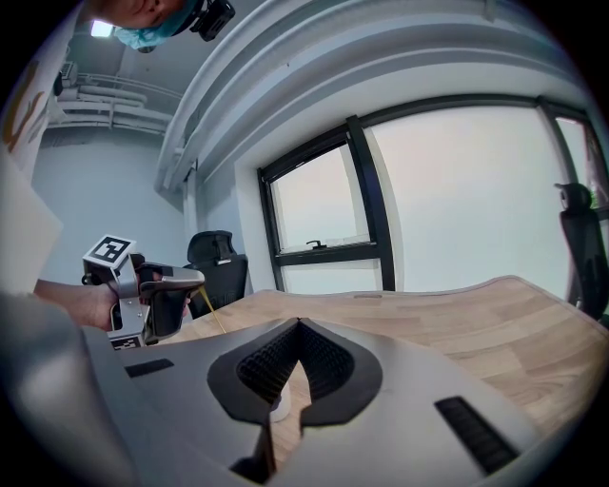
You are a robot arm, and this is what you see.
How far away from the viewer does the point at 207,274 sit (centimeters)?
Roughly 70.5 centimeters
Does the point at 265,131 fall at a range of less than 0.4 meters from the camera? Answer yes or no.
No
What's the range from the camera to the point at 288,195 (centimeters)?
Roughly 118.6 centimeters
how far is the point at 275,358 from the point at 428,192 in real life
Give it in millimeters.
Roughly 1022 millimeters
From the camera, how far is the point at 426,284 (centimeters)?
Roughly 70.7 centimeters
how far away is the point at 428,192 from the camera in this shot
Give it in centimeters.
Roughly 65.9 centimeters
